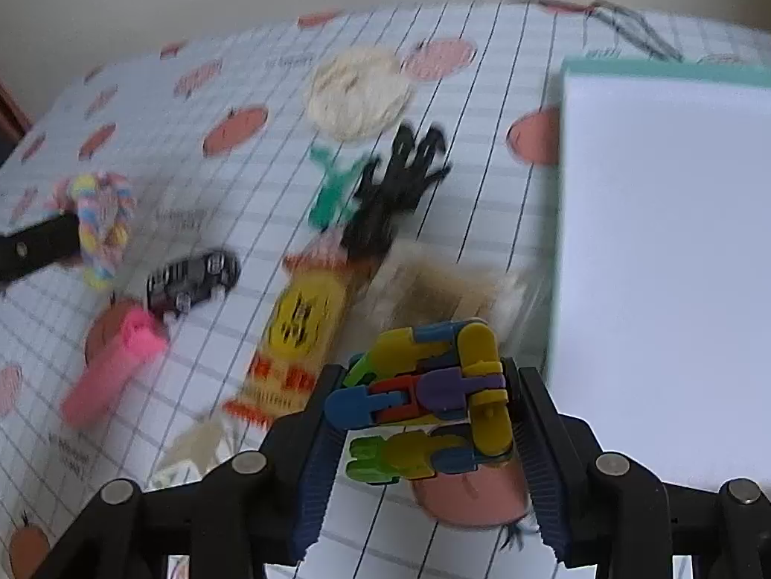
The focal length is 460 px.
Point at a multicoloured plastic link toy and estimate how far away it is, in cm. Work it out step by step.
Pixel: (439, 375)
Endpoints: (325, 416), (507, 390)
Apparent size = √((507 - 325)² + (416 - 390)²) = 184 px
True size ≈ 4.0 cm
Depth = focal length · true size / apparent size = 460 · 4.0 / 184 = 10.0 cm
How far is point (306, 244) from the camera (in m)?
0.29
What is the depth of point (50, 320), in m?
0.32
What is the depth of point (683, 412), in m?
0.18
